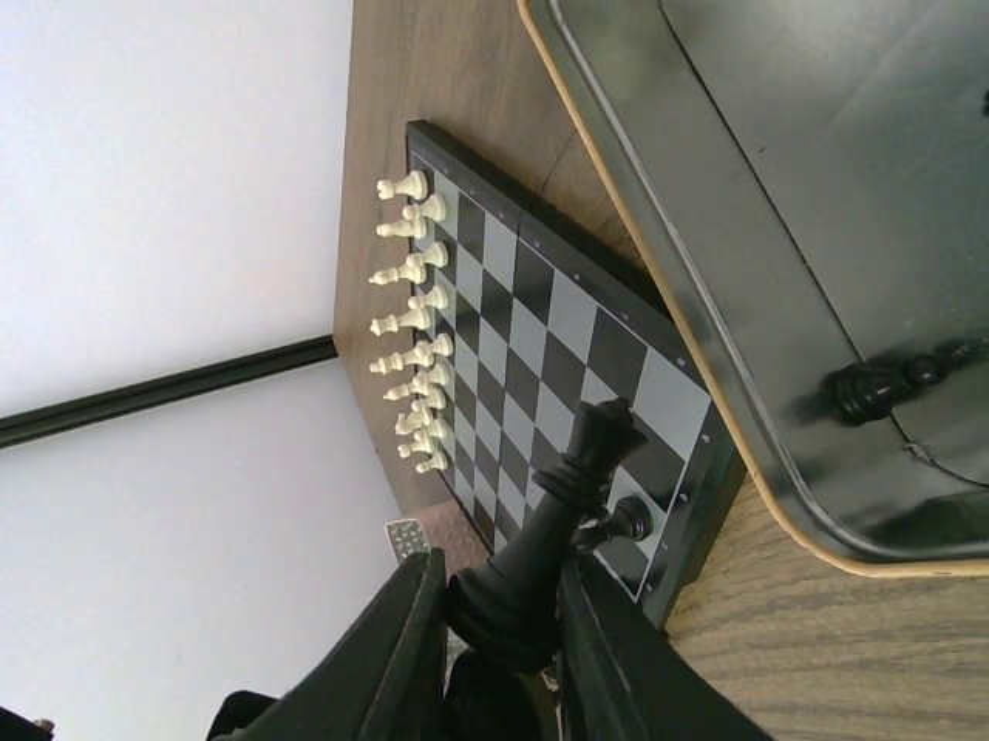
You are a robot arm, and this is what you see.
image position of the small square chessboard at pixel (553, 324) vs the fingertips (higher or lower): higher
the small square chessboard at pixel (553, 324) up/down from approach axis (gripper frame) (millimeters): 28 down
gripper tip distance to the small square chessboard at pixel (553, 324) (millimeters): 196
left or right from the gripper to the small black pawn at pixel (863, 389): right
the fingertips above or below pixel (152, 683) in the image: above
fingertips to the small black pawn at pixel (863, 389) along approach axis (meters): 0.063
